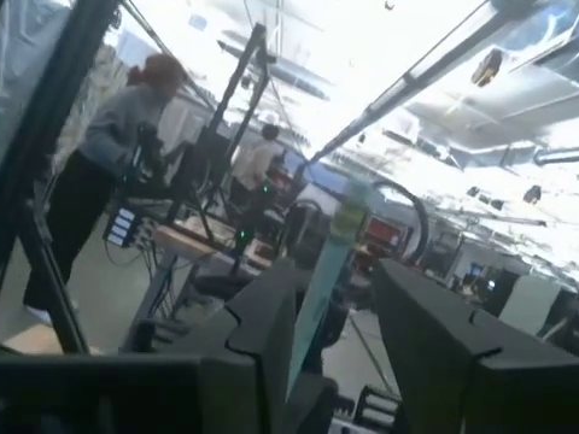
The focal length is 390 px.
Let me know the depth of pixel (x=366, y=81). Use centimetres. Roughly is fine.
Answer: Close to 406 centimetres.
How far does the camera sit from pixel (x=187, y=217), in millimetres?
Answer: Around 1973 millimetres.
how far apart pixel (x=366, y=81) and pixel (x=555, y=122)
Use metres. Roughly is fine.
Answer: 1.86 metres or so.
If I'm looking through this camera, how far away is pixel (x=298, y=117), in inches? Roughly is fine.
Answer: Roughly 172 inches from the viewpoint.
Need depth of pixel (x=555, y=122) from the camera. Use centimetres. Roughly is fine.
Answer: It's roughly 370 centimetres from the lens.
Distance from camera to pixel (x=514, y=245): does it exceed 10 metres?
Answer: nope
